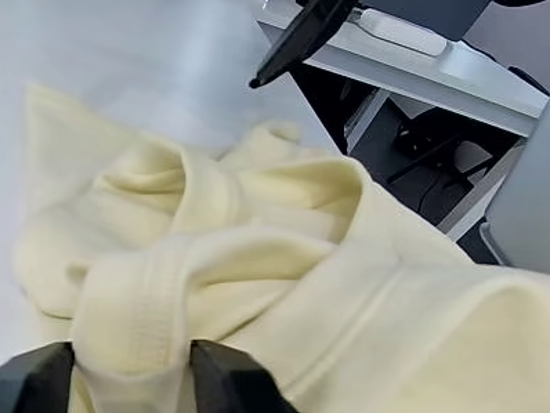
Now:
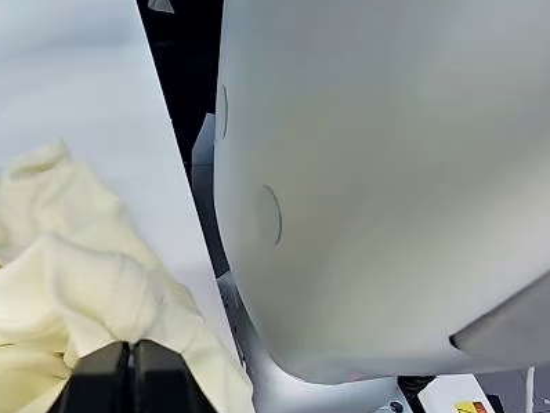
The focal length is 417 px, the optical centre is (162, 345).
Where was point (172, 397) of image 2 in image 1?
on the gripper
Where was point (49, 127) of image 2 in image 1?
[212, 112]
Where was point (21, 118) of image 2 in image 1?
[180, 94]
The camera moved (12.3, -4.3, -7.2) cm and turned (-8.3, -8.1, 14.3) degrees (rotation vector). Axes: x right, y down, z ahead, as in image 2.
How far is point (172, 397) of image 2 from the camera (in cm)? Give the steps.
Same point in image 1: it moves with the camera, so can't triangulate
Estimated depth ≈ 7.0 cm
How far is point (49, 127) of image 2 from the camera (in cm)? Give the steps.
Same point in image 1: (212, 112)
Lens distortion: small
With the camera's turn undone = (212, 112) rotated by (8.3, 8.1, -14.3) degrees = (206, 6)
Disparity in x = 206 − 49 = 157 px
Pixels from centre = 206 − 162 = 44 px
Depth = (focal length × move right − pixels from centre × move ahead) ÷ disparity = (417 × 12.3 − 44 × (-7.2)) ÷ 157 = (5129.1 − (-316.8)) ÷ 157 = 5445.9 ÷ 157 = 34.7 cm
